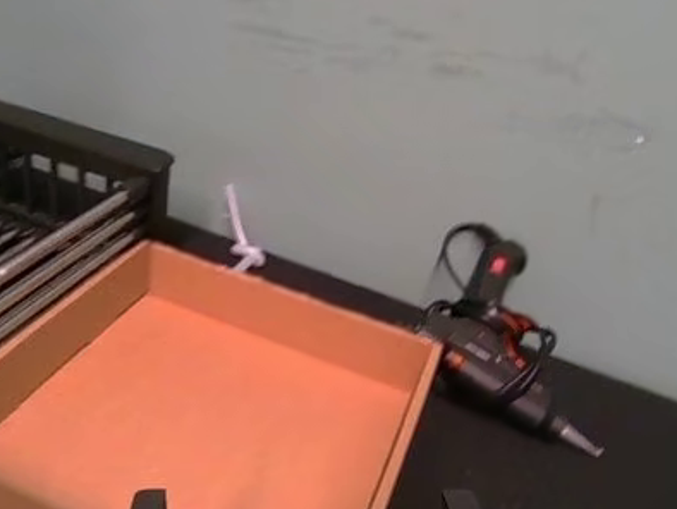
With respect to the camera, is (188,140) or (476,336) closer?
(476,336)

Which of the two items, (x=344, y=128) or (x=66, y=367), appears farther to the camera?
(x=344, y=128)

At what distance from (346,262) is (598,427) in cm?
20.9

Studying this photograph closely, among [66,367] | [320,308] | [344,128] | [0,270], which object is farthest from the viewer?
[344,128]

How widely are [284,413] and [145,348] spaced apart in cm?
9.6

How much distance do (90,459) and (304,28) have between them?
11.93 inches

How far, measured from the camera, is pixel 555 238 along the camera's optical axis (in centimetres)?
46.0

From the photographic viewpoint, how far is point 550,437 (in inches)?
15.72

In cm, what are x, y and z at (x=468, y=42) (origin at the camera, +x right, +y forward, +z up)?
(7.8, 42.8, 12.8)

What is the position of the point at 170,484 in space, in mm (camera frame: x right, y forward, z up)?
(-82, 317, -112)

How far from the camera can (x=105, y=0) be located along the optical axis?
19.67 inches

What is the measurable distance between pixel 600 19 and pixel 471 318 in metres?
0.18

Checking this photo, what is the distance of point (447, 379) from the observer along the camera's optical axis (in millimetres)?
412

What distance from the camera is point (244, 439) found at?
0.35 meters

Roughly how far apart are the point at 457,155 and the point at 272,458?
0.23 m

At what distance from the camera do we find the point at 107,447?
0.33 meters

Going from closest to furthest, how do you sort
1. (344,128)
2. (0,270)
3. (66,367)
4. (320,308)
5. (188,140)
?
(0,270), (66,367), (320,308), (344,128), (188,140)

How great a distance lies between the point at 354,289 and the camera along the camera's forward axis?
19.95 inches

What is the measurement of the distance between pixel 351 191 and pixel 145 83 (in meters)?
0.18

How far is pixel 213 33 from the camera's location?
0.48 metres

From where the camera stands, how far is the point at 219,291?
43.1cm

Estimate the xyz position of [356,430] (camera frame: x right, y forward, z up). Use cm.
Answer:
(1.0, 37.6, -9.9)
